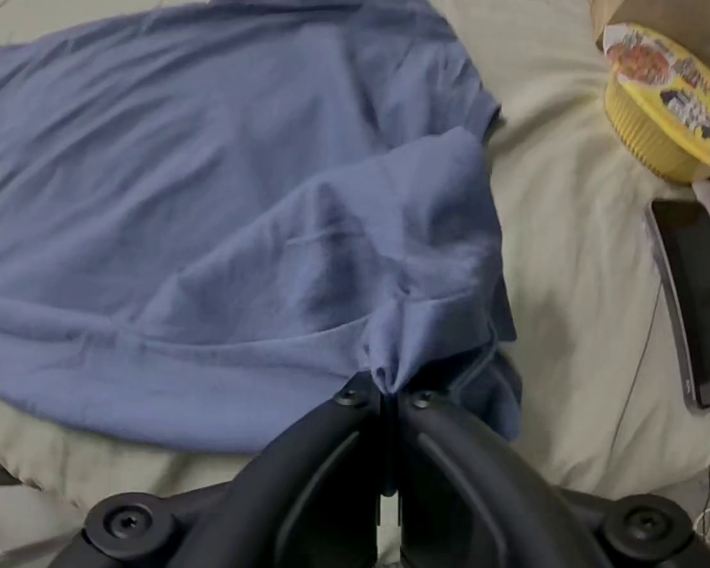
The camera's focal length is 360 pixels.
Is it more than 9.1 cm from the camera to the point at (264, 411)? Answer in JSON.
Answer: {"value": true}
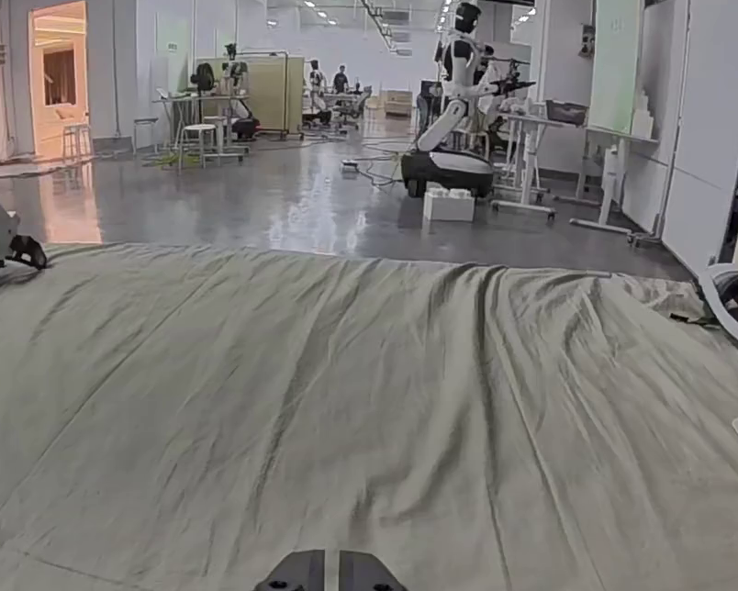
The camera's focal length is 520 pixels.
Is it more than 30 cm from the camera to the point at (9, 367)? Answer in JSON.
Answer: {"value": true}
